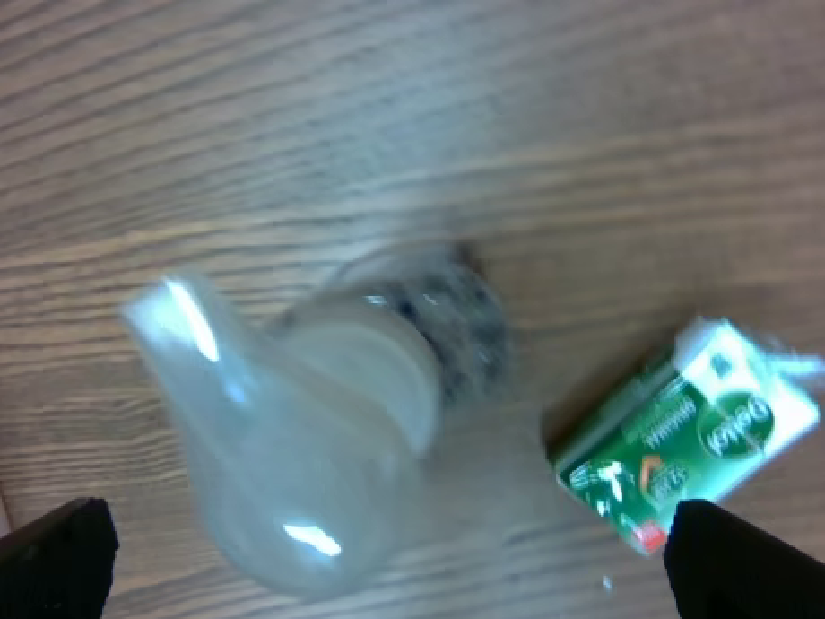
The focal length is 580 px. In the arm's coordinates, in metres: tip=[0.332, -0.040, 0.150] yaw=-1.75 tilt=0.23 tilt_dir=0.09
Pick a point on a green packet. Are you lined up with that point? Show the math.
Green packet: pixel (712, 411)
Where the gripper would land: (407, 324)
Offset right in the image: about 0.116 m
Offset up in the image: about -0.025 m
Image right, in the arm's axes = (cos(yaw), sin(yaw)) = (cos(-1.75), sin(-1.75)) = (-0.178, -0.984)
Image up, in the arm's axes = (-sin(yaw), cos(yaw)) = (0.984, -0.178)
Move = offset right * image right + offset up * image up = 0.116 * (-0.178, -0.984) + (-0.025) * (0.984, -0.178) = (-0.045, -0.110) m
Goal = tip + move = (0.332, -0.040) + (-0.045, -0.110) = (0.287, -0.150) m
Length of the move = sqrt((-0.045)^2 + (-0.110)^2) = 0.119 m
Lined up (within 0.02 m)? 0.119 >= 0.02, so no
